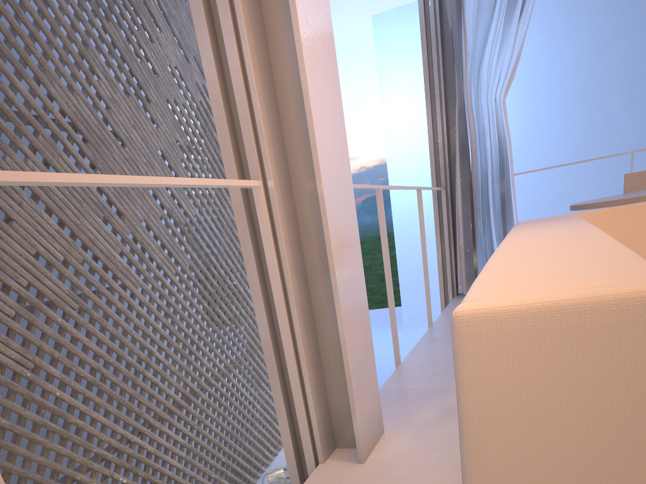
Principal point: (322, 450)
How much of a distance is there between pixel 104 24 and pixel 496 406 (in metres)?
3.51

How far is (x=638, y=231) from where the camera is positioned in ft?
3.37

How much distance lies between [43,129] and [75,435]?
1.35m

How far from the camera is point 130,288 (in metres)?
2.83

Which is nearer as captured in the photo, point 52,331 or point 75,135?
point 52,331

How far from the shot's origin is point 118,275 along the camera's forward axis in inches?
108

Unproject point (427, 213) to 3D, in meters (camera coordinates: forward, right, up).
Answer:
(8.10, 1.63, 3.70)

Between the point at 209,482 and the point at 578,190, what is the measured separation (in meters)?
6.95

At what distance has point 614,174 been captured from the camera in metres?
7.09

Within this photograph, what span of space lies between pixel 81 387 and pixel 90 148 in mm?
1213

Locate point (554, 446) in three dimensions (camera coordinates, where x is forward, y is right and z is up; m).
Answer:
(0.30, 0.14, 0.00)

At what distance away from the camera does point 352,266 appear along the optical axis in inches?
35.2

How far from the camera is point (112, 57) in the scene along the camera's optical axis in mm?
2855

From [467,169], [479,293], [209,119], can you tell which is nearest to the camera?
[479,293]

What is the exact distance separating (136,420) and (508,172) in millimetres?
2220

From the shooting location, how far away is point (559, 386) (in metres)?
0.29

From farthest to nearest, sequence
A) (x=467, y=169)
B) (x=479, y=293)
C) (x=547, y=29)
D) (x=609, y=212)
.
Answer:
(x=547, y=29) → (x=467, y=169) → (x=609, y=212) → (x=479, y=293)

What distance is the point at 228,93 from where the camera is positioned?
2.57 ft

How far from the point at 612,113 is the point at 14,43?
7.42m

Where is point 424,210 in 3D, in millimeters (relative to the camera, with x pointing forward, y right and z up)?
(8098, 1590, 3743)

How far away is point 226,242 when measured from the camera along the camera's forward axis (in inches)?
161

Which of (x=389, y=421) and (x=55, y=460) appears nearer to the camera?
(x=389, y=421)

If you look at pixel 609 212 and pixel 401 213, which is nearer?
pixel 609 212
